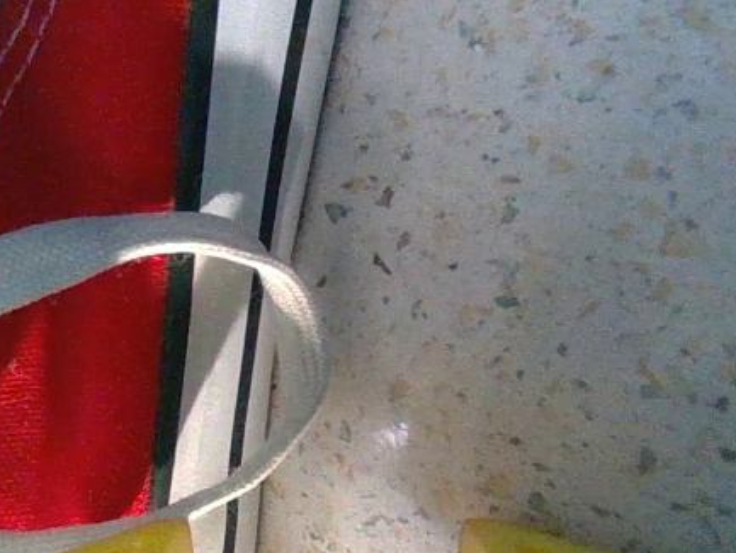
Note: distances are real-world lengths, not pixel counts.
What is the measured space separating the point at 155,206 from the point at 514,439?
59 millimetres

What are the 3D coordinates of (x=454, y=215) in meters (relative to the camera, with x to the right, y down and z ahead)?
(0.012, -0.009, 0.096)

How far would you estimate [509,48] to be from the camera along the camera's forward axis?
90 mm

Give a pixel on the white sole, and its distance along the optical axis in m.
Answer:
(254, 96), 0.092 m

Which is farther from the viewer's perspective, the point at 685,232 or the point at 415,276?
the point at 415,276

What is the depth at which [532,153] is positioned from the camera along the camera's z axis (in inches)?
3.52

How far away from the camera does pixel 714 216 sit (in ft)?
0.256

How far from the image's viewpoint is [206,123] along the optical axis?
0.288 feet

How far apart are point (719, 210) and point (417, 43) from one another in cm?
4.6

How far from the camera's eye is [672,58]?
8.0 cm

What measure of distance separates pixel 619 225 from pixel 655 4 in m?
0.025

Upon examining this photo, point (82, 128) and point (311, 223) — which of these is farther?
point (311, 223)

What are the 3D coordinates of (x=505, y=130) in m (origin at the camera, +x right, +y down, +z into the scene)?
(0.018, -0.019, 0.091)

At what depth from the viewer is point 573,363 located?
0.088m

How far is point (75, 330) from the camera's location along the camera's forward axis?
9.2 centimetres

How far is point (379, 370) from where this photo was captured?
4.14 inches

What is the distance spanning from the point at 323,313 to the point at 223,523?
0.132 ft
